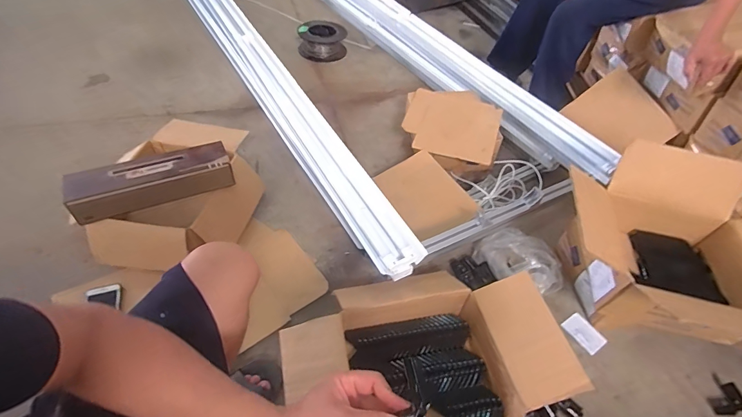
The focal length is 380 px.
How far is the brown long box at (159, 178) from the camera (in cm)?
99.9
